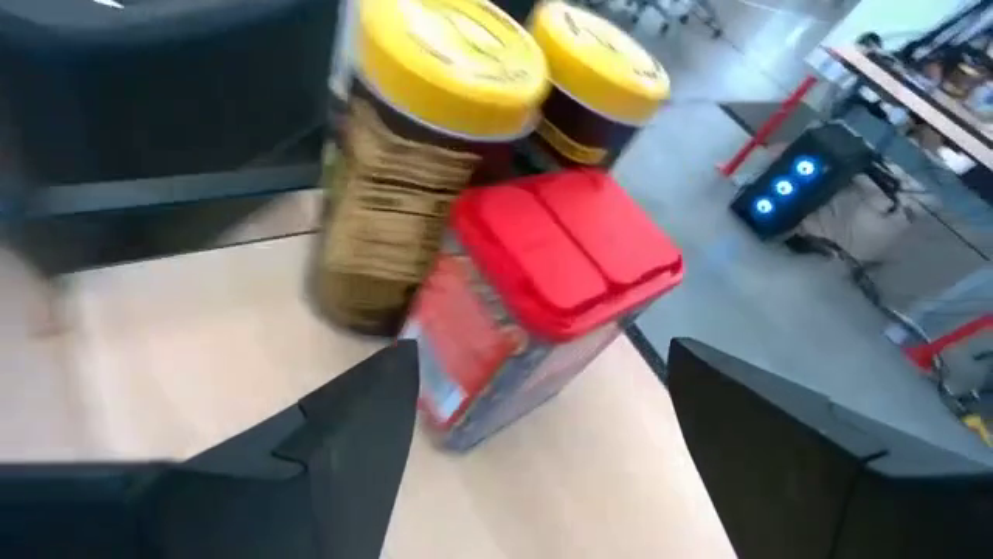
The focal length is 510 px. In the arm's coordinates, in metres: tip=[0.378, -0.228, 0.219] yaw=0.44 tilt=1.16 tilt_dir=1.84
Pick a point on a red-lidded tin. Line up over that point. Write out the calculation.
Red-lidded tin: at (536, 303)
Spot straight below the gripper: (440, 490)
Offset right in the picture ≈ -0.002 m
Offset up in the picture ≈ 0.014 m
Picture right, in the arm's axes = (cos(yaw), sin(yaw)) = (cos(0.44), sin(0.44)) = (0.905, 0.426)
Picture up, in the arm's axes = (-sin(yaw), cos(yaw)) = (-0.426, 0.905)
Move = offset right × picture right + offset up × picture up = -0.002 × (0.905, 0.426) + 0.014 × (-0.426, 0.905) = (-0.008, 0.012) m
New position = tip + move = (0.378, -0.228) + (-0.008, 0.012) = (0.370, -0.216) m
Length of the move = √((-0.008)² + 0.012²) = 0.014 m
Lined up to begin with (within 0.02 m)? 0.014 < 0.02, so yes
